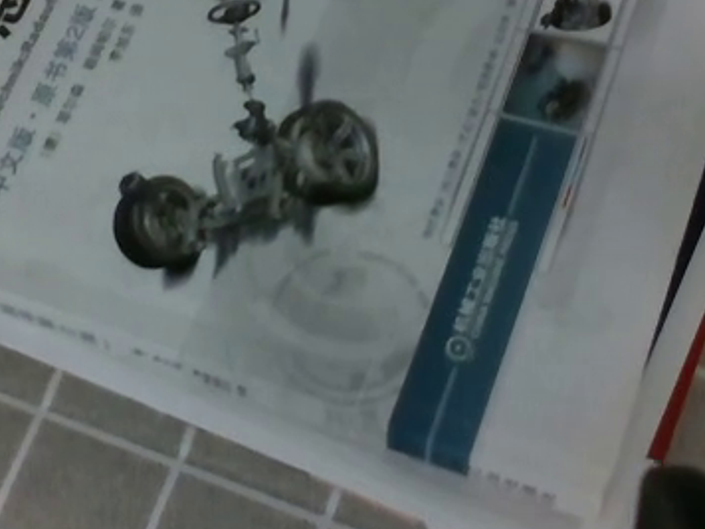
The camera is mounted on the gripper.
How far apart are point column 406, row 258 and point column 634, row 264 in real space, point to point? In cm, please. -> Approximately 5.6 centimeters.
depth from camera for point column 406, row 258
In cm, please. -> Approximately 31.4 centimeters.
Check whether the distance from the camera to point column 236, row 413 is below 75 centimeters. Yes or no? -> Yes.
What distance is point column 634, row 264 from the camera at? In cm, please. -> Approximately 30.7 centimeters.
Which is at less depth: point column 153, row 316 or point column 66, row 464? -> Point column 153, row 316.
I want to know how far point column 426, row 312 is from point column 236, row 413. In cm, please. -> Approximately 5.6 centimeters.
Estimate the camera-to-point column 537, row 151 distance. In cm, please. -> Approximately 32.0 centimeters.
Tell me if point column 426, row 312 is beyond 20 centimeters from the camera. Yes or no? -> Yes.
